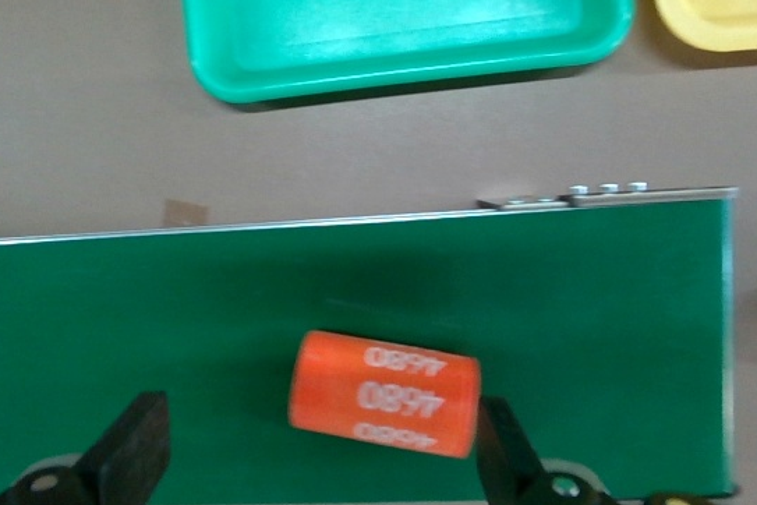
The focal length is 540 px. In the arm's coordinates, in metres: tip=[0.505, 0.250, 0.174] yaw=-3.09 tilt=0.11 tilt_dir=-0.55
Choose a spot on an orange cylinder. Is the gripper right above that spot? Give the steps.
Orange cylinder: pixel (377, 392)
Where the gripper would land: (355, 331)
Gap right in the picture ≈ 0.011 m
Gap up in the picture ≈ -0.023 m
Picture right, in the arm's axes = (cos(yaw), sin(yaw)) = (cos(-3.09), sin(-3.09)) = (-0.999, -0.052)
Picture up, in the arm's axes = (-sin(yaw), cos(yaw)) = (0.052, -0.999)
Move = gap right × picture right + gap up × picture up = 0.011 × (-0.999, -0.052) + (-0.023) × (0.052, -0.999) = (-0.012, 0.022) m
Target = tip + move = (0.505, 0.250) + (-0.012, 0.022) = (0.493, 0.272) m
Distance to move = √((-0.012)² + 0.022²) = 0.025 m
Lined up (within 0.02 m)? 0.025 ≥ 0.02, so no
